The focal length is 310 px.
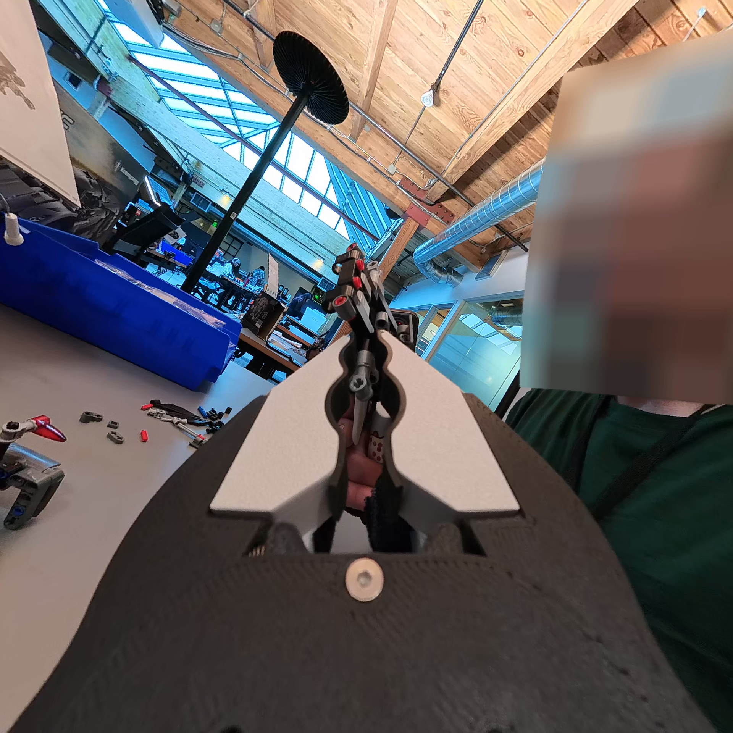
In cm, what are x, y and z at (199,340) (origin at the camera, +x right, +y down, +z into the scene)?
(-24.3, -3.8, 44.8)

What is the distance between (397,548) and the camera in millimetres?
213

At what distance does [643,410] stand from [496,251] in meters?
4.71

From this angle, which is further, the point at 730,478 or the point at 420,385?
the point at 730,478

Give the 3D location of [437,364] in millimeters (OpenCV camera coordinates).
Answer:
(1122, -39, 4845)

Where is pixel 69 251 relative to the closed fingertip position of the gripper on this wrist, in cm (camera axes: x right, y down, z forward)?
(-36.6, -12.7, 22.7)

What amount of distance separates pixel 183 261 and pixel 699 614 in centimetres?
440.0

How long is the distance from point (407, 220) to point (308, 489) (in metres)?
4.68

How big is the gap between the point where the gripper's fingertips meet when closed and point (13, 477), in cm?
20.5

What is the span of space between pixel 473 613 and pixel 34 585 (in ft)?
0.73

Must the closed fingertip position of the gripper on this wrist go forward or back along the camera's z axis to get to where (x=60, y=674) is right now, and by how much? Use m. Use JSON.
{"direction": "back", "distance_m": 0.109}

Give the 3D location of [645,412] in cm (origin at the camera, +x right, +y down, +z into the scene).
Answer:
(27.3, 4.5, 30.1)

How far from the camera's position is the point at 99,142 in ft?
1.43

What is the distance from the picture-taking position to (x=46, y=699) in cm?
4.1

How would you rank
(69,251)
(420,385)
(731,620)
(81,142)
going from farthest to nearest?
(81,142) > (69,251) > (731,620) > (420,385)

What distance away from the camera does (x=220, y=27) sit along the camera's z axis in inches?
136.77

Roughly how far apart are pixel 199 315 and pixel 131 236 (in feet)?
6.55

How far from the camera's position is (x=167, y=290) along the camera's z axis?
0.60m

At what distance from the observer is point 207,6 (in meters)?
3.42

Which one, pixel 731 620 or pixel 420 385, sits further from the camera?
pixel 731 620

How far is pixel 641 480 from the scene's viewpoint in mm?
271

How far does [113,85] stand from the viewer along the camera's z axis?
492.6 centimetres

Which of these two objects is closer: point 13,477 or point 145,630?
point 145,630

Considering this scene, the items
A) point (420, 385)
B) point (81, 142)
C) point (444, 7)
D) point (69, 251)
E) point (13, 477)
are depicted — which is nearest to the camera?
point (420, 385)

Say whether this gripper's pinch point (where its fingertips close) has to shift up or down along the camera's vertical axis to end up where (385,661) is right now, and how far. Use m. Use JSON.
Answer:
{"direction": "down", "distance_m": 0.055}

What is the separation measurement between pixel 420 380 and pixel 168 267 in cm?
399.2

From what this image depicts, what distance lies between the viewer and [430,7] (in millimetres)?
2354
